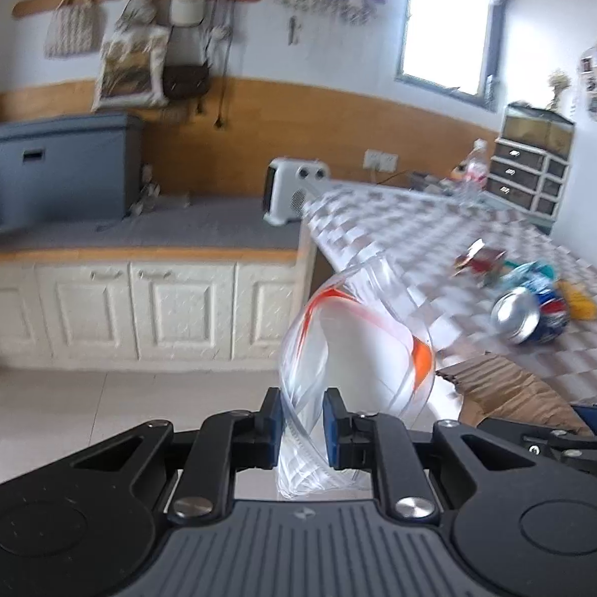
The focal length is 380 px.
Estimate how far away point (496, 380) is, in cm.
18.4
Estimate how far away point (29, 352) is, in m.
1.134
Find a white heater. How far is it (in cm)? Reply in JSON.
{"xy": [294, 189], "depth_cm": 125.4}
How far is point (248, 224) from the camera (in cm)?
127.2
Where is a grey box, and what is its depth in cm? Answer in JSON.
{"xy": [48, 169], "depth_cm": 101.3}
